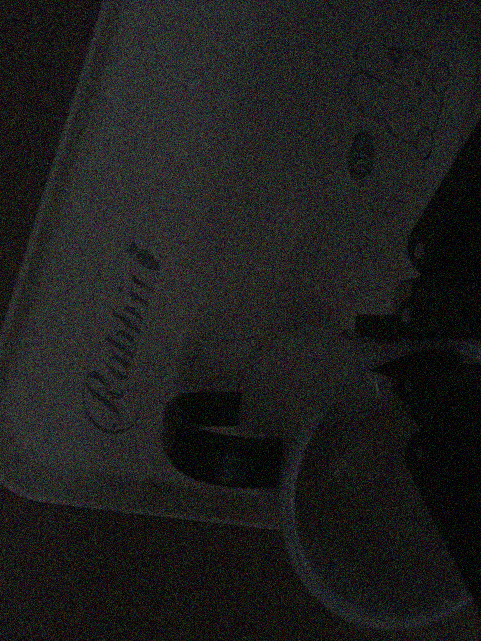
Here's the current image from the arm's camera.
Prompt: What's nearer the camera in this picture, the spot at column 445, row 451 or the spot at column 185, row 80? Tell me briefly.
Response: Going with the spot at column 445, row 451.

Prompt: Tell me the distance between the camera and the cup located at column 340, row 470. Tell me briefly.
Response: 19.8 cm from the camera.

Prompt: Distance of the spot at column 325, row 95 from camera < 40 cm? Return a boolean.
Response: true

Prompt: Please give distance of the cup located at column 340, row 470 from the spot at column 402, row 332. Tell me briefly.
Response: Looks like 10.6 cm.

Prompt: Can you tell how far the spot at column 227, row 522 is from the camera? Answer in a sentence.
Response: It's roughly 18.9 cm from the lens.

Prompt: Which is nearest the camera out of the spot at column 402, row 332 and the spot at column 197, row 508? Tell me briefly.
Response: Going with the spot at column 402, row 332.

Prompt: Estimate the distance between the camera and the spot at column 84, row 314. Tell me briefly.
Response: Somewhere near 17.2 cm.

